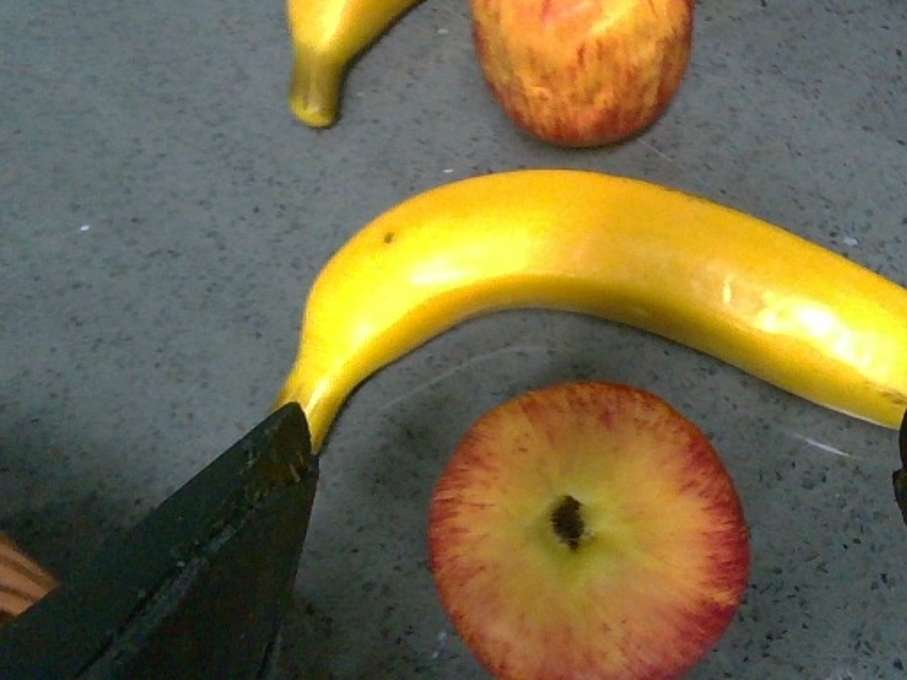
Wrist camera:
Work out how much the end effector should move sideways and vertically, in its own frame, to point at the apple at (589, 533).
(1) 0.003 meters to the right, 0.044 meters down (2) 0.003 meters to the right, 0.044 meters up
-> (1)
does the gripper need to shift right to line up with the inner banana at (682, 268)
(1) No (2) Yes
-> (2)
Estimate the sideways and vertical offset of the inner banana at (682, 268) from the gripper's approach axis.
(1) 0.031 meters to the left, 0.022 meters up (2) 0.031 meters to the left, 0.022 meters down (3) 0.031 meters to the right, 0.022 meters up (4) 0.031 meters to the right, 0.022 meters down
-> (4)
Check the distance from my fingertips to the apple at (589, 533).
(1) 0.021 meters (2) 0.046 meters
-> (2)
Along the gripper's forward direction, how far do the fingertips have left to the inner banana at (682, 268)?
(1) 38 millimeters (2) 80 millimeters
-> (2)
